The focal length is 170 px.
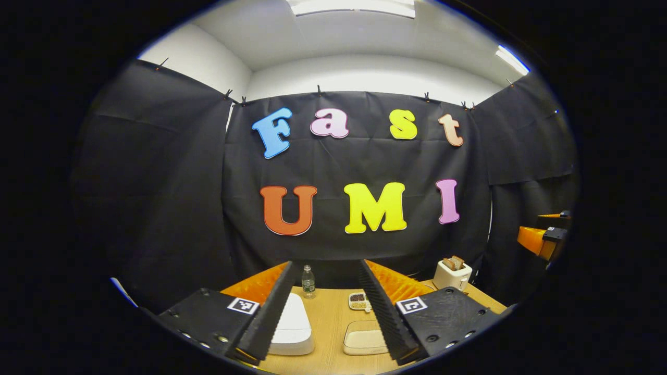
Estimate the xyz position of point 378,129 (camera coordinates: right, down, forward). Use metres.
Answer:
(0.258, -0.374, 0.855)

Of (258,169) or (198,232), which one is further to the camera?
(258,169)

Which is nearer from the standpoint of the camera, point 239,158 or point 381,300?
point 381,300

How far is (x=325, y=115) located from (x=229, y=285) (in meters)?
1.288

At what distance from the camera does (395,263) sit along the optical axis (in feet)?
2.480

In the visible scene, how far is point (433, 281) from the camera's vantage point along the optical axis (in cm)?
58.6

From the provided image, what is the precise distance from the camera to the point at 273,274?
109 millimetres

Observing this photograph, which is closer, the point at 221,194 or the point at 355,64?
the point at 221,194

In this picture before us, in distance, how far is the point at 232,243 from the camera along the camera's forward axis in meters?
0.795

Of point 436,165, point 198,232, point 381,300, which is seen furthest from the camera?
point 436,165

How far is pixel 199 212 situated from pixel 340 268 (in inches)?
31.33

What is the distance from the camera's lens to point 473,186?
2.303 feet

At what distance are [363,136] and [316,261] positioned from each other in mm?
792

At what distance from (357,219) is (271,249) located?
0.482 meters

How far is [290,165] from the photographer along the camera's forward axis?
858 mm

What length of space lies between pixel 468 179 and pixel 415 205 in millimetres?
396

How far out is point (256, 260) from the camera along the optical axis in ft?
2.574

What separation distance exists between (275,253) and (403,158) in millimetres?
885

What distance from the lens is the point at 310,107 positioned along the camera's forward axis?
0.891 m

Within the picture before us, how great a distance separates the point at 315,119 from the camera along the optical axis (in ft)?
2.889

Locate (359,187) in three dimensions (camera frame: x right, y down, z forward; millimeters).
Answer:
(134, -8, 824)

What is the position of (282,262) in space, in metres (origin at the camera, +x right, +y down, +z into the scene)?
(-0.263, 0.437, 0.763)

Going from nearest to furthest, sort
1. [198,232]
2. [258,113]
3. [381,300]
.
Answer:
[381,300] → [198,232] → [258,113]
